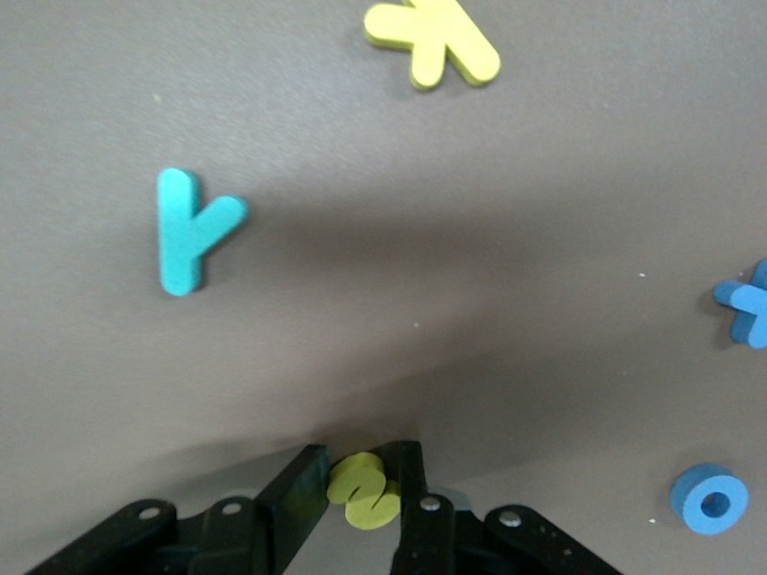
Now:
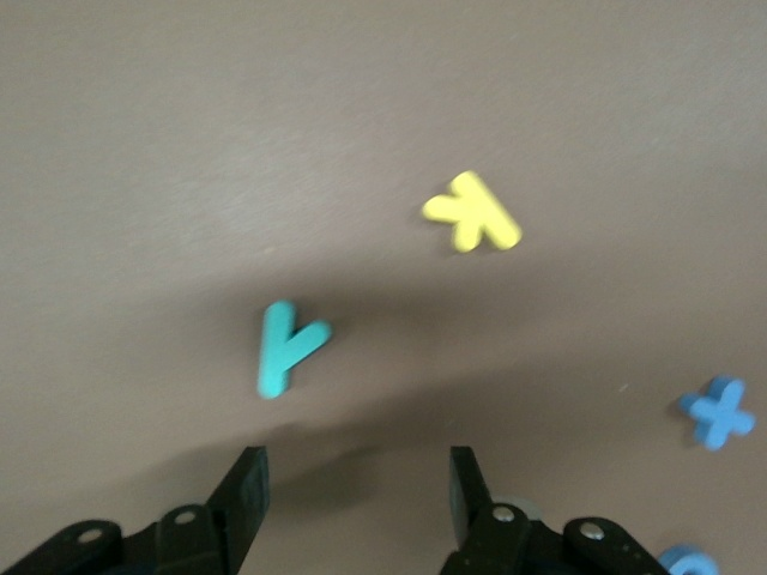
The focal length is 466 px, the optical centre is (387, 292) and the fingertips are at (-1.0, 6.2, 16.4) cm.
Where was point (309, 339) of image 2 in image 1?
[220, 220]
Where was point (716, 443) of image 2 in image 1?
[760, 340]
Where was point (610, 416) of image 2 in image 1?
[624, 310]
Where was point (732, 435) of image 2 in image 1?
out of view
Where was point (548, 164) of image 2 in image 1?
out of view
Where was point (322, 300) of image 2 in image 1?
[232, 166]
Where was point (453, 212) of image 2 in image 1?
[405, 30]
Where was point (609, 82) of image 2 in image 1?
out of view
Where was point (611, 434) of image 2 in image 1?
[625, 333]
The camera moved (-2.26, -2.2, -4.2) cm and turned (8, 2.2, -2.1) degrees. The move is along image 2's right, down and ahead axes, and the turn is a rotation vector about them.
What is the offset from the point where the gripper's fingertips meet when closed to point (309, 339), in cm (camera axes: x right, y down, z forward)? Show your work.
Same point in image 1: (220, 220)
Lens distortion: small
With the camera's turn undone = (220, 220) rotated by (-8, -2.2, 2.1) degrees = (203, 279)
Parallax in x = 203 - 309 = -106 px
Pixels from centre = 203 - 387 = -184 px
Depth = (focal length * move right - pixels from centre * move ahead) / parallax = (466 * (-2.26) - (-184) * (-4.2)) / (-106) = (-1053.16 - 772.8) / (-106) = -1825.96 / (-106) = 17.2 cm
Right of the camera = (x - centre x) * depth / focal length = (309 - 387) * 17.2 / 466 = -2.9 cm
Down from the camera = (y - centre y) * depth / focal length = (339 - 292) * 17.2 / 466 = 1.7 cm
From the fingertips = (right, down, depth) - fingertips = (-2.9, 1.7, 17.2) - (-1.0, 6.2, 16.4) = (-1.9, -4.5, 0.8) cm
Between the fingers? no
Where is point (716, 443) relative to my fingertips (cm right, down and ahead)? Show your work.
Same point in image 1: (760, 340)
Lens distortion: small
With the camera's turn undone = (760, 340) rotated by (-8, -2.2, 2.1) degrees = (738, 418)
Parallax in y = 418 - 443 = -25 px
Pixels from centre = 418 - 292 = 126 px
Depth = (focal length * move down - pixels from centre * move ahead) / parallax = (466 * (-2.2) - 126 * (-4.2)) / (-25) = (-1025.2 - (-529.2)) / (-25) = -496 / (-25) = 19.8 cm
Right of the camera: about 14.2 cm
Down from the camera: about 6.5 cm
From the fingertips = (right, down, depth) - fingertips = (14.2, 6.5, 19.8) - (-1.0, 6.2, 16.4) = (15.2, 0.3, 3.4) cm
Between the fingers? no
